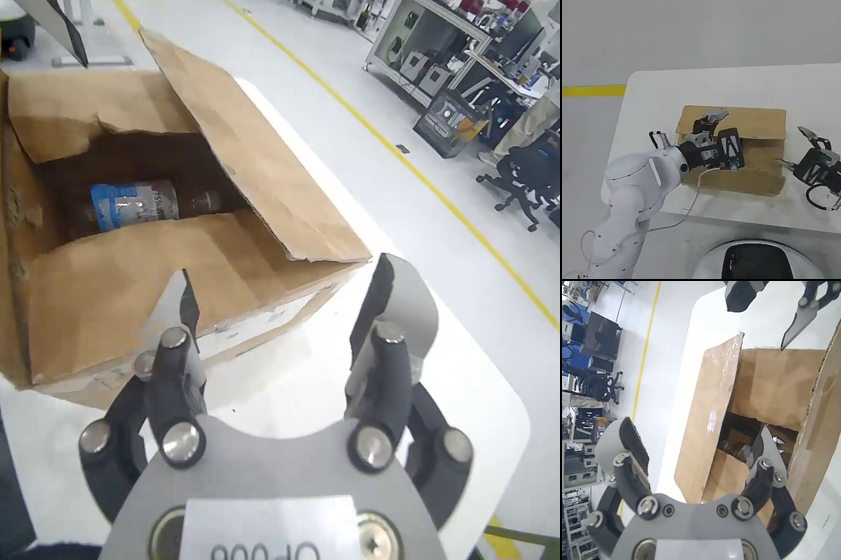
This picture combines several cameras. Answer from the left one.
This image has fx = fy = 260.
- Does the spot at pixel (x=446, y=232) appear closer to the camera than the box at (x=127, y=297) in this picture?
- No
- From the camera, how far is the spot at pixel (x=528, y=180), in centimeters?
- Close to 199.4 cm.
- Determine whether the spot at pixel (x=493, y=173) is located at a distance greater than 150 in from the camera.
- No
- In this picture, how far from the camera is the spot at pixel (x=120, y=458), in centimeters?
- The spot at pixel (x=120, y=458) sits about 6.6 cm away.
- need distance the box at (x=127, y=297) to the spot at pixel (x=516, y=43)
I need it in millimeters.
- 3304 mm
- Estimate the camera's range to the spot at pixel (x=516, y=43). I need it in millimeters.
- I'd say 1779 mm.
